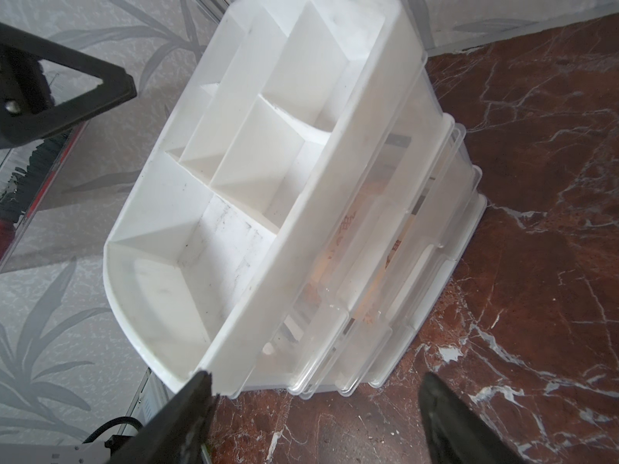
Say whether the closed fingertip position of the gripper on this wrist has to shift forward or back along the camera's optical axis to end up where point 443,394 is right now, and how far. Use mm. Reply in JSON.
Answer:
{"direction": "back", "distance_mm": 17}

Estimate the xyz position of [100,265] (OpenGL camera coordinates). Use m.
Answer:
(-0.461, -0.068, -0.579)

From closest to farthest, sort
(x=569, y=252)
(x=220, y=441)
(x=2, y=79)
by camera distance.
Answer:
(x=2, y=79), (x=569, y=252), (x=220, y=441)

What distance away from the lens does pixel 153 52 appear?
1.781 ft

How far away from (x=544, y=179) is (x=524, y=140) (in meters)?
0.051

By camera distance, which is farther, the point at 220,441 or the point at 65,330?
the point at 65,330

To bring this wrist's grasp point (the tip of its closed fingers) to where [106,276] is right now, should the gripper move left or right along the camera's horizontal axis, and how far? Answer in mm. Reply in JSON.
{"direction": "left", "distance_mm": 158}

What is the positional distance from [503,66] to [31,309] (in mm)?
896

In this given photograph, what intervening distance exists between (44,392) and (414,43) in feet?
2.897

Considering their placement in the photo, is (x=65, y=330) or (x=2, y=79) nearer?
(x=2, y=79)

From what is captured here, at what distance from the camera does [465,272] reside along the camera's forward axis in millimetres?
279

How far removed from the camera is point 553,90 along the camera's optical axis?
0.924 feet

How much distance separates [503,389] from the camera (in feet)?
0.751

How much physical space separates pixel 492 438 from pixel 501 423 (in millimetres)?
227

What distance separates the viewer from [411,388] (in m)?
0.276

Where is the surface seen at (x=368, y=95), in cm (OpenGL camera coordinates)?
(3.0, 6.5, -13.4)

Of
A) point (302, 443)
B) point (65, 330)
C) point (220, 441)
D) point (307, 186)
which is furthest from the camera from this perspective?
point (65, 330)

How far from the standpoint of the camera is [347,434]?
304 millimetres

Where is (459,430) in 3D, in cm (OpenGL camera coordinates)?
(4.0, -4.9, -6.8)

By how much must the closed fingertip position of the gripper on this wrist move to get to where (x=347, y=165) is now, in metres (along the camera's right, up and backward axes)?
(0.019, 0.084, -0.046)

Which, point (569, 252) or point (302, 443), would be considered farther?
point (302, 443)

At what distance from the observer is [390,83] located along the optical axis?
0.140m

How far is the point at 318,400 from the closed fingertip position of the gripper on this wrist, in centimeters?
29.3

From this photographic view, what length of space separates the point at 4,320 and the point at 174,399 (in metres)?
0.705

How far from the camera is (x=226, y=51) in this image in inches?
8.85

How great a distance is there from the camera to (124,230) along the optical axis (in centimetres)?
24.1

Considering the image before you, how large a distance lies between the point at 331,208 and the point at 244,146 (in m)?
0.099
